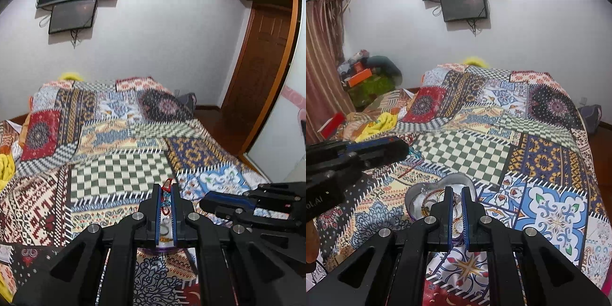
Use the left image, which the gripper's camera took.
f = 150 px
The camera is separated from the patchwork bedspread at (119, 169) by 271 mm.
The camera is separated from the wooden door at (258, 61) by 1208 mm.
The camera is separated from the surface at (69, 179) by 242 mm.
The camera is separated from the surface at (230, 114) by 1894 mm.
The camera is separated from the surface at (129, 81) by 731 mm.
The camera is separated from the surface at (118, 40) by 1002 mm.
